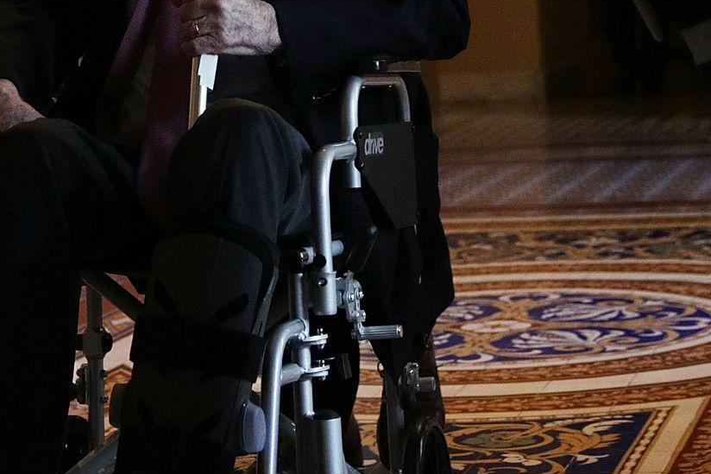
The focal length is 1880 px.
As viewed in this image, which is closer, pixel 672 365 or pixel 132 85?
pixel 132 85

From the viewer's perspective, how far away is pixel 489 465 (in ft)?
8.77

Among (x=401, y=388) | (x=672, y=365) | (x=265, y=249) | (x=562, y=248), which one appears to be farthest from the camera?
(x=562, y=248)

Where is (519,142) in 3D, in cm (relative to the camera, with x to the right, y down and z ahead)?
(67, -39, 769)

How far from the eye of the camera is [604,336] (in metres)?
3.58

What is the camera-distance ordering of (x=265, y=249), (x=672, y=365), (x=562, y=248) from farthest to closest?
(x=562, y=248), (x=672, y=365), (x=265, y=249)

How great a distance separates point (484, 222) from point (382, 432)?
119 inches

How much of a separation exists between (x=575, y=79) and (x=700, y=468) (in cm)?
820

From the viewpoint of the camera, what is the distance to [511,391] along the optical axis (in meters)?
3.13

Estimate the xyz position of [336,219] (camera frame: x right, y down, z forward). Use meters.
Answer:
(-0.02, -0.02, 2.04)

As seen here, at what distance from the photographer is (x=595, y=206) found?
5460 mm

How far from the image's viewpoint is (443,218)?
215 inches

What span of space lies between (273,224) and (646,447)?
1.07 metres

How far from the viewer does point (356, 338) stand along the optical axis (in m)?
2.03

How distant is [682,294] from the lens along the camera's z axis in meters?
3.98

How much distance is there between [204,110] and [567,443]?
1.07m

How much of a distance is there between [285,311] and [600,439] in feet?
3.27

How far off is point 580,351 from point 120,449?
1816 millimetres

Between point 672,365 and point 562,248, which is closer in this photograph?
point 672,365

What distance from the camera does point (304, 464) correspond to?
1.90m

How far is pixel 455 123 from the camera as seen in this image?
29.2 ft

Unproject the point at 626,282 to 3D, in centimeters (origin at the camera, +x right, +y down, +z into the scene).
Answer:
(60, 10, 418)
